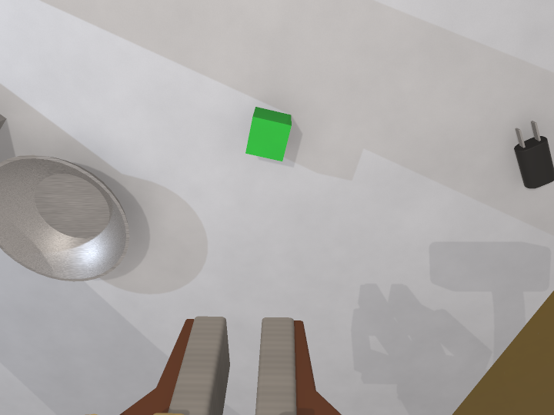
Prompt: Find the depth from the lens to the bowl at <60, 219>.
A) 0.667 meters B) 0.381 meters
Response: B

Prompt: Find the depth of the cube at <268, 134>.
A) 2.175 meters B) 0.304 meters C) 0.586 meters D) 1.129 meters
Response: B

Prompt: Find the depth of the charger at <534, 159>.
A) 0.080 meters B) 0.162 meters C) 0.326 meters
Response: C

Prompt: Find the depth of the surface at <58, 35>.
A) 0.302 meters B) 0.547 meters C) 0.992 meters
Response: A

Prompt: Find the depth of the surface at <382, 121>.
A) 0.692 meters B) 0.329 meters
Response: B

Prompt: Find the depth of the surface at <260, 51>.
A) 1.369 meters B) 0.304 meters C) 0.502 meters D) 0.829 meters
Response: B

